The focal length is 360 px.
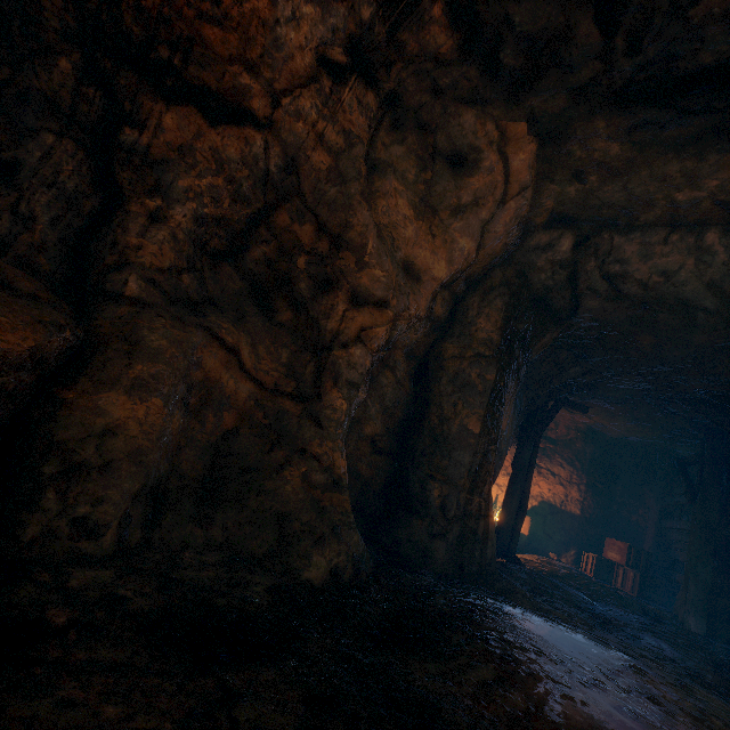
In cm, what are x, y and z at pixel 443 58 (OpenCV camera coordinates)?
(73, -285, 340)

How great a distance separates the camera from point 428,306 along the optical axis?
200 inches

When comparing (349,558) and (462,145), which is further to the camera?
(462,145)

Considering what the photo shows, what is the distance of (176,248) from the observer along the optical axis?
311 cm

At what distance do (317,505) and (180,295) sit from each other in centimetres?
215

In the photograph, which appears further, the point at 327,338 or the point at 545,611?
the point at 545,611

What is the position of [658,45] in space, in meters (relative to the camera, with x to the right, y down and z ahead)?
(2.37, -2.58, 2.94)

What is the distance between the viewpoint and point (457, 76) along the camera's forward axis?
354cm

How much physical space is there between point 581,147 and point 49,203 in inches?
206

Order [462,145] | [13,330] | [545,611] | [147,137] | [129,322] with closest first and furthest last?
[13,330] < [129,322] < [147,137] < [462,145] < [545,611]

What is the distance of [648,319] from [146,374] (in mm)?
6848

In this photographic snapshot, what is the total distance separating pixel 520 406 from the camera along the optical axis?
821cm

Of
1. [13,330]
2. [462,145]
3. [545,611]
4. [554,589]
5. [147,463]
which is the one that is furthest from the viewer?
[554,589]

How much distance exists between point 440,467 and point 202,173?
4390mm

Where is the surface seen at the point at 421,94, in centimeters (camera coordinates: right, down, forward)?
(59, -283, 381)

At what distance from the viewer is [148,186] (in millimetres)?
3150

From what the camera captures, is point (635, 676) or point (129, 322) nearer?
point (129, 322)

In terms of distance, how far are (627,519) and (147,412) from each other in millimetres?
14648

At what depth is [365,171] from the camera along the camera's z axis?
3635 mm

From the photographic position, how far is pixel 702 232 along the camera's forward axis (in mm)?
4754

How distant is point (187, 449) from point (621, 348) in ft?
24.4

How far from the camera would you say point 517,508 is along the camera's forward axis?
8.79m

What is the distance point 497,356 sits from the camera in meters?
5.51
